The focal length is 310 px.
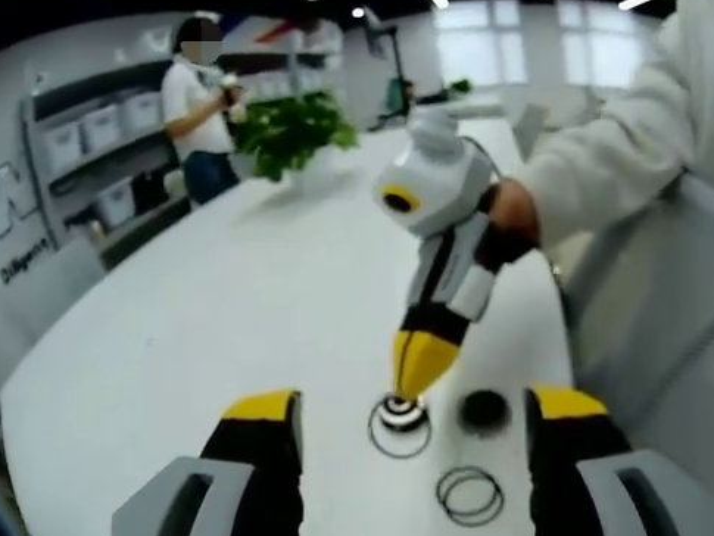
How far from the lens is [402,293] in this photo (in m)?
0.406

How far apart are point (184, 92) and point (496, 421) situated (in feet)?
5.620

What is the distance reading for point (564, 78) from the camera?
3.465 m

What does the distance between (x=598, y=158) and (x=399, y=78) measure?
2.076m

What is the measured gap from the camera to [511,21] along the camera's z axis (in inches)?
131.65

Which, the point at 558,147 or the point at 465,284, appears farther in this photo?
the point at 558,147

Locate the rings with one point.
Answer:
[468,494]

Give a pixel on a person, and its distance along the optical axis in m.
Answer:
(196, 99), 1.254 m

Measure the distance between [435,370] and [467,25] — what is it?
216.93 inches

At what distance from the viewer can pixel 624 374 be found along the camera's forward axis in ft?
0.627

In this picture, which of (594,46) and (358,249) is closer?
(358,249)

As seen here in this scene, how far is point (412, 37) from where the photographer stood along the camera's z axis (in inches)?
162.53

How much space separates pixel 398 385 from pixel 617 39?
598.0 cm

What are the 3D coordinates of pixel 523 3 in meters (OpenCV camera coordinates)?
(2.449, -4.196, 3.087)

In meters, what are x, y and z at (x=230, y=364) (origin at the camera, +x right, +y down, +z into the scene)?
(-0.163, 0.122, 0.362)

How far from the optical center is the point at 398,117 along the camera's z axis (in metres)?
1.970

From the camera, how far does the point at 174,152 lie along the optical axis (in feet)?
7.891

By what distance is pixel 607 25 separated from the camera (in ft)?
8.502

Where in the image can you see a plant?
(292, 128)

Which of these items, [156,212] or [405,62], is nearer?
[156,212]
